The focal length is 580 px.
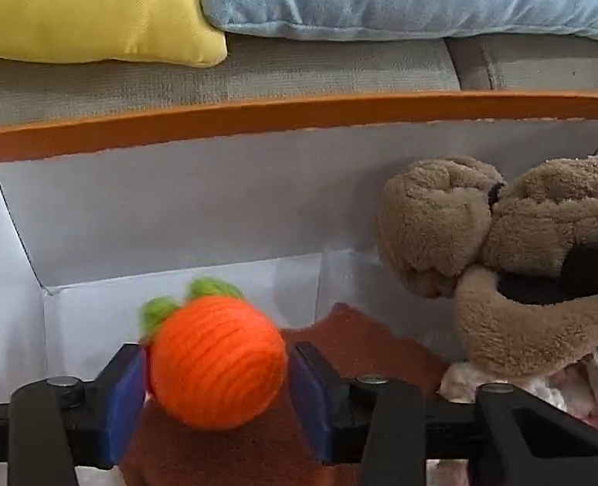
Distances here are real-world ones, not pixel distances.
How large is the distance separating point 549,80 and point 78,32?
36.9cm

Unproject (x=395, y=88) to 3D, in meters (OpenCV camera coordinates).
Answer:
(0.071, -0.109, 0.401)

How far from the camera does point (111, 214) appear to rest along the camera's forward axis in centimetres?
21.5

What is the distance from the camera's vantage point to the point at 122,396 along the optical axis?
112mm

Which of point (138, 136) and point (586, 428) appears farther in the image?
point (138, 136)

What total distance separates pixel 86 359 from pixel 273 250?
100mm

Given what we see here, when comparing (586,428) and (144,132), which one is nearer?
(586,428)

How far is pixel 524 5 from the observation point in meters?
0.37

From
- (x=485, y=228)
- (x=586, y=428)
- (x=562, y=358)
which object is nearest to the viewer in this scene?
(x=586, y=428)

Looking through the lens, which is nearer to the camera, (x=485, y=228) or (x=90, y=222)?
(x=485, y=228)

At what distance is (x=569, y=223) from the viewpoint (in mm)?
177

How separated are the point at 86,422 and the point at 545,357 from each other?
13.3cm

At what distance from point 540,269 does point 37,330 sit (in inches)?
7.79

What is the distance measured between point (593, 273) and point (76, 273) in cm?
21.0

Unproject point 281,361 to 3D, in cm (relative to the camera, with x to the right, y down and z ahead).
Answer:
(-0.4, 3.0, 14.5)

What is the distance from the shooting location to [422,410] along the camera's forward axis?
94 millimetres

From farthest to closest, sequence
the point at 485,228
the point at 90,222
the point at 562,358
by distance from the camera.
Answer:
the point at 90,222 → the point at 485,228 → the point at 562,358

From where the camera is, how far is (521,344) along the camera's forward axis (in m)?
0.17

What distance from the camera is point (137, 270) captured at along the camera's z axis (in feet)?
0.85

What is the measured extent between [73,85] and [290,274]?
181 mm

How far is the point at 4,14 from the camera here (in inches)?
10.59

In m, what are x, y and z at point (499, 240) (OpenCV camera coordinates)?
(0.068, 0.000, 0.187)

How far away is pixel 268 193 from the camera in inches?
9.10
